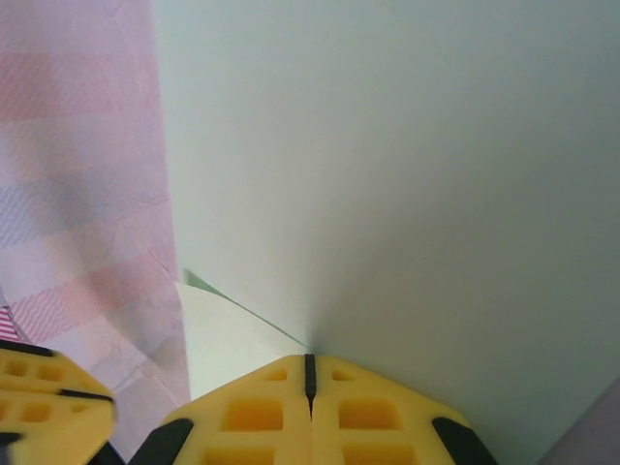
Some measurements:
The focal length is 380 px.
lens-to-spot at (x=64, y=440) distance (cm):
13.8
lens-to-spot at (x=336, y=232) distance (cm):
7.7
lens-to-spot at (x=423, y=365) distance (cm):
7.4
